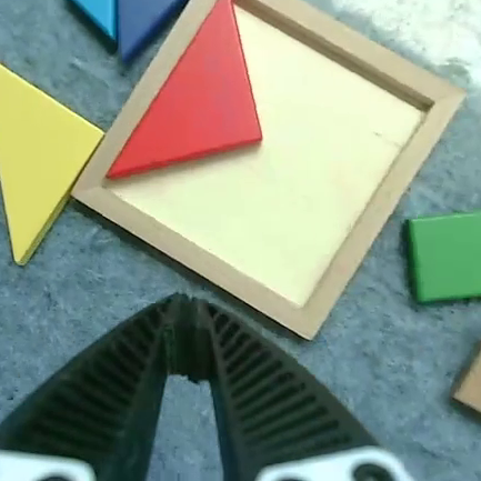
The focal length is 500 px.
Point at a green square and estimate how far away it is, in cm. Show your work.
Position in the image: (457, 257)
Endpoints: (450, 215), (461, 299)
Size in the image = √((461 − 450)² + (299 − 215)²) = 85 px
True size ≈ 3.5 cm
Depth = focal length × true size ÷ size in the image = 500 × 3.5 ÷ 85 = 20.6 cm
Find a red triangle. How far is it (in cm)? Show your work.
Position in the image: (197, 102)
Endpoints: (166, 80), (260, 140)
Size in the image = √((260 − 166)² + (140 − 80)²) = 112 px
True size ≈ 4.9 cm
Depth = focal length × true size ÷ size in the image = 500 × 4.9 ÷ 112 = 21.9 cm
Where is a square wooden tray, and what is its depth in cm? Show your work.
Position in the image: (367, 227)
Endpoints: (191, 269), (341, 24)
Size in the image = √((341 − 191)² + (269 − 24)²) = 287 px
True size ≈ 12.5 cm
Depth = focal length × true size ÷ size in the image = 500 × 12.5 ÷ 287 = 21.8 cm
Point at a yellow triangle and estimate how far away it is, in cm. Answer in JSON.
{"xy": [31, 153], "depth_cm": 22.4}
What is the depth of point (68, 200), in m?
0.230
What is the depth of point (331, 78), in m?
0.223
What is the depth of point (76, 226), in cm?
23.0
